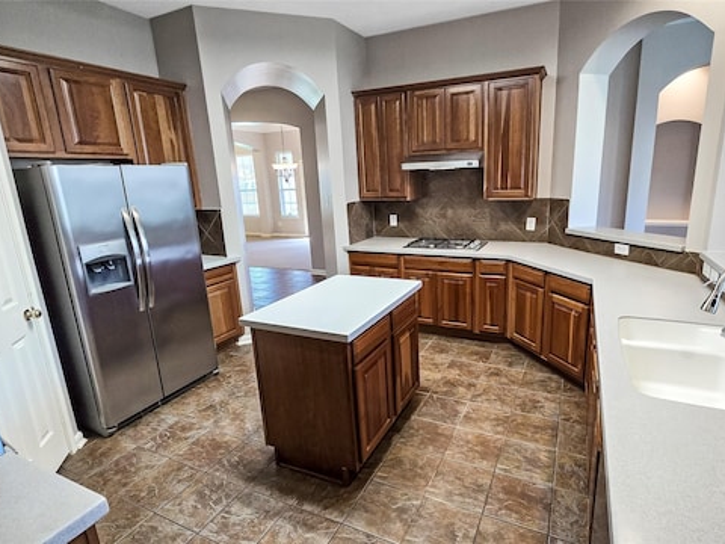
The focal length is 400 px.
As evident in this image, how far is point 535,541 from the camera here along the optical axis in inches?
64.2

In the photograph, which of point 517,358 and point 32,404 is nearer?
point 32,404

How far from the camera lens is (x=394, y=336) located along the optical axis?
2289 mm

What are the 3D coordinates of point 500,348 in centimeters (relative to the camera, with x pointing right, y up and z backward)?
(127, -69, -350)

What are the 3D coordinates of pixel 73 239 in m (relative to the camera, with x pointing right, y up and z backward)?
(-1.63, 0.18, -2.44)

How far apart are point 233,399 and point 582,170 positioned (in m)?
3.36

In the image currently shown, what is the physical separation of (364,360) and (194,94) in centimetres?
291

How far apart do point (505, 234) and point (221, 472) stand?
3.06 meters

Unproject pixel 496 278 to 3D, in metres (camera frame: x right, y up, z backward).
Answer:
(1.18, -0.06, -3.37)

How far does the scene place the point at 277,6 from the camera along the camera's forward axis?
3.40 metres

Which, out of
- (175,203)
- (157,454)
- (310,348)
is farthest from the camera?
(175,203)

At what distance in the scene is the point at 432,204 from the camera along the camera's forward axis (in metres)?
4.13

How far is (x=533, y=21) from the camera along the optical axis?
10.7 feet

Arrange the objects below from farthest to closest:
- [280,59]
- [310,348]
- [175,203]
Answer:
[280,59]
[175,203]
[310,348]

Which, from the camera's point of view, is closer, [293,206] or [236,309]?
[236,309]

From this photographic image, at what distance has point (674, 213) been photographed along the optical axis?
543 centimetres

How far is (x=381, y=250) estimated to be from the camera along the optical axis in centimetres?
381

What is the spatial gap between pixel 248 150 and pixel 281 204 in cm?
166

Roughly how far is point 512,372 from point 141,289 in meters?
2.74

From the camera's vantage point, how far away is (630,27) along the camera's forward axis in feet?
8.79

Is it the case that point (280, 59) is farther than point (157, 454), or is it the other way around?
point (280, 59)

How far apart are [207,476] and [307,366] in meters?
0.90

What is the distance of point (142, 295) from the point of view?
2779 mm
